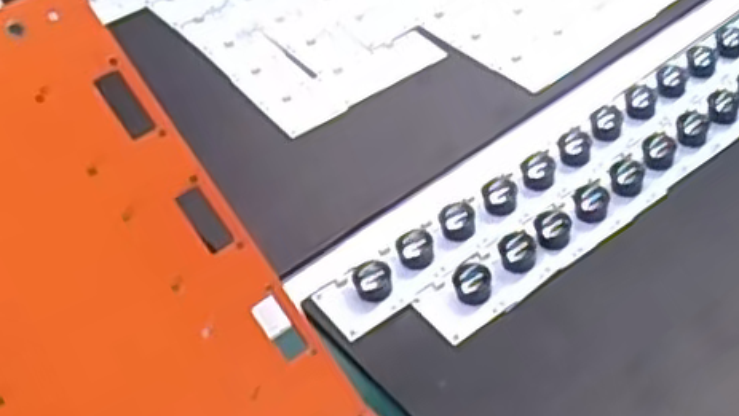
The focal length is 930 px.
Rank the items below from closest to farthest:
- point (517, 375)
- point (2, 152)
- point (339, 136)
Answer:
point (2, 152) → point (517, 375) → point (339, 136)

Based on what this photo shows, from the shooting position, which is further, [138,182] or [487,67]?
[487,67]

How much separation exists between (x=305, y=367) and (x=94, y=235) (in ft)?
0.35

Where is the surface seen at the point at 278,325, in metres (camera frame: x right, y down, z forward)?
(-0.041, 0.055, 0.437)

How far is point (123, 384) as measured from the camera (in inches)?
16.24

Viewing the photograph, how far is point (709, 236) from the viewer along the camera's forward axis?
551 mm

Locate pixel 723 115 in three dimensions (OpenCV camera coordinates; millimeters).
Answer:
(238, -63, 601)

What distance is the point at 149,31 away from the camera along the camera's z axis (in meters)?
0.77

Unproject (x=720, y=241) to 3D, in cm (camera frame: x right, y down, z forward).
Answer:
(21.5, 2.0, 54.7)

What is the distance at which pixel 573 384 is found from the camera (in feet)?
1.58

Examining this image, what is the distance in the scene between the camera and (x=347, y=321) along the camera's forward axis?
0.54m

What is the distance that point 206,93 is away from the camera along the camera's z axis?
708 millimetres

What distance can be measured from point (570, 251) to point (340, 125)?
0.20m

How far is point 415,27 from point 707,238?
11.76 inches

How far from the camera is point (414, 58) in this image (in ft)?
2.33

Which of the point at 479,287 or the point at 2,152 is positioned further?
the point at 479,287

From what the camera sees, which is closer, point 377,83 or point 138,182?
point 138,182

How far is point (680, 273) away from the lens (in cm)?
53.2

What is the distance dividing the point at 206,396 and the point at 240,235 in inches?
2.88

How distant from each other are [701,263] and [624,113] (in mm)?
131

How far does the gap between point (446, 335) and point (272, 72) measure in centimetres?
28.8

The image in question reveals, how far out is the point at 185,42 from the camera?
2.485 feet

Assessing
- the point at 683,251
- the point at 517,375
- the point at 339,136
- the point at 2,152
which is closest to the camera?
the point at 2,152
